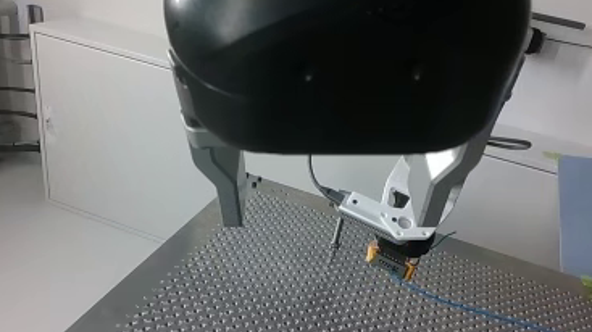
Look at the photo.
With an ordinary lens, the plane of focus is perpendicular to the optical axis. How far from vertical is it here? around 26°
